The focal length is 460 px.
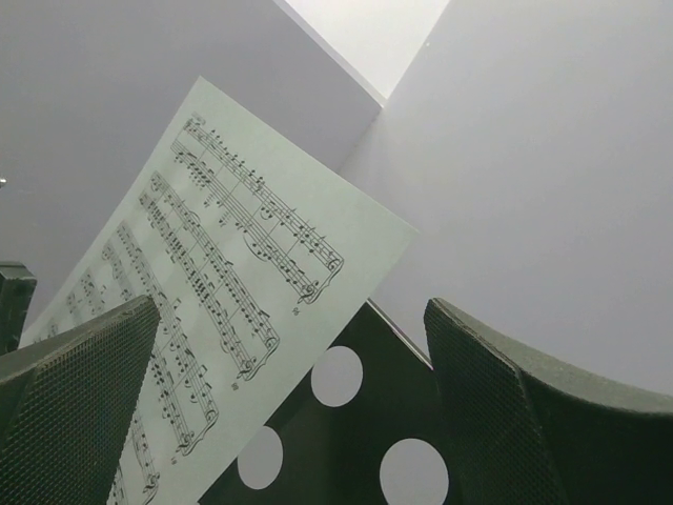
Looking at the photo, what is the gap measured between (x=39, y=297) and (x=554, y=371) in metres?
0.767

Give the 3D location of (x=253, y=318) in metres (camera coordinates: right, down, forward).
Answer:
(-0.035, 0.028, 0.192)

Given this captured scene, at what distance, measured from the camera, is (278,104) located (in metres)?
0.751

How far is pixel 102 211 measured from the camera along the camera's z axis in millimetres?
662

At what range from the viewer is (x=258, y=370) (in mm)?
180

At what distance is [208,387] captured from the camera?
192mm

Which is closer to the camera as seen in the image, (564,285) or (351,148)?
(564,285)

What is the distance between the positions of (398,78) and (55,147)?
63.6cm

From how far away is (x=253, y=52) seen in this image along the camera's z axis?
69.3cm

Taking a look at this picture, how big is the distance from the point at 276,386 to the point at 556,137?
21.81 inches

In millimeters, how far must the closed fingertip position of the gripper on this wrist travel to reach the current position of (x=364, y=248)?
37

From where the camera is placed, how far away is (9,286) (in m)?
0.241

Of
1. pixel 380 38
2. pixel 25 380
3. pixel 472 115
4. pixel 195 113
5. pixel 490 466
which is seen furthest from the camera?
pixel 380 38

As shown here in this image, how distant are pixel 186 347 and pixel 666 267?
0.476 m

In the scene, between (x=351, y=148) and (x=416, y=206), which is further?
(x=351, y=148)

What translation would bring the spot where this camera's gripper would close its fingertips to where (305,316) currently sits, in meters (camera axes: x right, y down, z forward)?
(0.004, 0.006, 0.026)

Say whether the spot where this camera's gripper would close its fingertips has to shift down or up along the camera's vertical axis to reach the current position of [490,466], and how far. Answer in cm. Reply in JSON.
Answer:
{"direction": "down", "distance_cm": 2.7}

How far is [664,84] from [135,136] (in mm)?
666

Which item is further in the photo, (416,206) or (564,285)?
(416,206)

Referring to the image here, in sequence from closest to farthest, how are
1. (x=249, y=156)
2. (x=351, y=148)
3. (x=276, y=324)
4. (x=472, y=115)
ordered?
(x=276, y=324)
(x=249, y=156)
(x=472, y=115)
(x=351, y=148)

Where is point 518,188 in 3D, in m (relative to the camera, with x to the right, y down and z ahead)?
(0.235, -0.083, 0.608)

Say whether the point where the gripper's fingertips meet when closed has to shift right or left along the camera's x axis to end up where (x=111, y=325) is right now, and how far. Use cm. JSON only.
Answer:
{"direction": "left", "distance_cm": 4.1}

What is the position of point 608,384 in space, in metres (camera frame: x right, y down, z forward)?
(0.048, 0.023, 0.084)

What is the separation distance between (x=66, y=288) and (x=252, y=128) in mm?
188

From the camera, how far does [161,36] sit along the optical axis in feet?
2.010

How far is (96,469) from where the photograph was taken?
4.10 inches

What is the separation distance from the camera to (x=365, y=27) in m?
0.937
